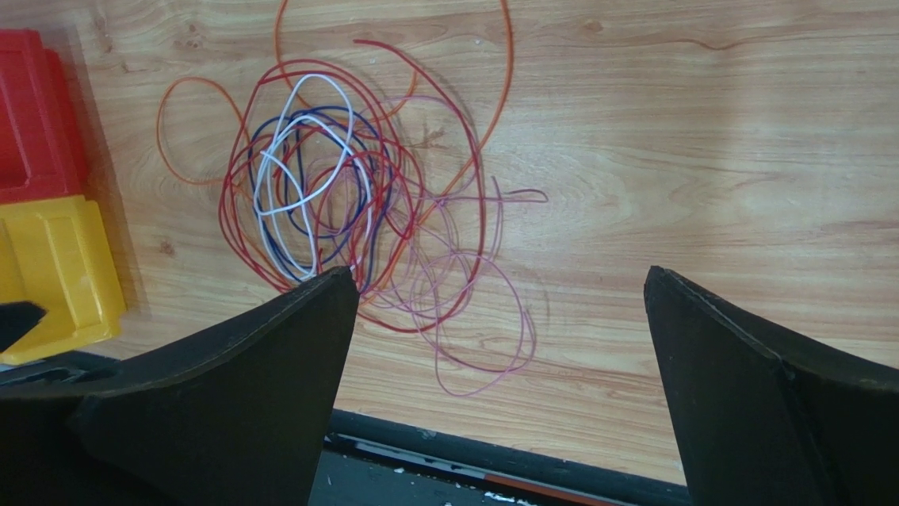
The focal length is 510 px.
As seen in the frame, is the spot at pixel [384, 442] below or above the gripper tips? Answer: The spot at pixel [384, 442] appears below the gripper tips in the frame.
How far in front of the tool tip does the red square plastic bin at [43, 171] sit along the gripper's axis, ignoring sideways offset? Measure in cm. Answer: Roughly 18.6 centimeters ahead of the tips.
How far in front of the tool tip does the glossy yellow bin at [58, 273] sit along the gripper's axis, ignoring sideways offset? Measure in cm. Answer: Roughly 13.7 centimeters ahead of the tips.
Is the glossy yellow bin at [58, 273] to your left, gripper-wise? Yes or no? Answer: Yes
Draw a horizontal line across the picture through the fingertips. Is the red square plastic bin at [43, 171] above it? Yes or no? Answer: Yes.
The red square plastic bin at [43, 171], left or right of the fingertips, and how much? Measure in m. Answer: Estimate: 0.343 meters to the left.
